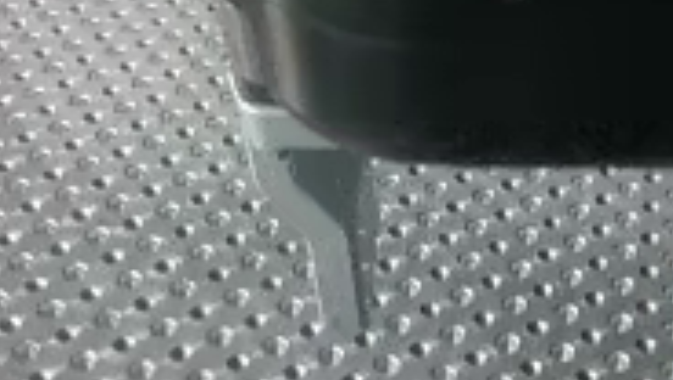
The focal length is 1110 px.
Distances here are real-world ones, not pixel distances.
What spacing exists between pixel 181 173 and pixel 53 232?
2.24 inches

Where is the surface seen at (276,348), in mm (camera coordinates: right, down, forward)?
(-21, 57, 400)

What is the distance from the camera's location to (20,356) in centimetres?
39.8

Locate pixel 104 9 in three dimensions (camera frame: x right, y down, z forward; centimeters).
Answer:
(-11.2, -8.8, 56.8)

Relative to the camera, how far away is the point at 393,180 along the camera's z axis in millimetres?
467

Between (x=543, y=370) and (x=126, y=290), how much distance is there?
154 millimetres

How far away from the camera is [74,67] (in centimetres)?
52.8

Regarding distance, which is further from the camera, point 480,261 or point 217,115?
point 217,115

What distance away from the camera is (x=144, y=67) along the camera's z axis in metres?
0.529

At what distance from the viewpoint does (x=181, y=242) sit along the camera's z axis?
1.433 ft

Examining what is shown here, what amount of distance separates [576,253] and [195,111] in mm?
181

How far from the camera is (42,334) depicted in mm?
401

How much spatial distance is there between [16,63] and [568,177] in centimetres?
25.5

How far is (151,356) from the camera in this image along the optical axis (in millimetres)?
393

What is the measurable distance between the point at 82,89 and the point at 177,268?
4.98 inches

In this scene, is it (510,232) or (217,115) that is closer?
(510,232)

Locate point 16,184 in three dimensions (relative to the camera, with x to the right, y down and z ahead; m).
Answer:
(-0.126, -0.002, 0.464)

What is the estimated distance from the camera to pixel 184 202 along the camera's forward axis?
1.495 ft

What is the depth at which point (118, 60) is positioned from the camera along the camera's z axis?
534 mm

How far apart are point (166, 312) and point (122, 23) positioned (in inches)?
7.79
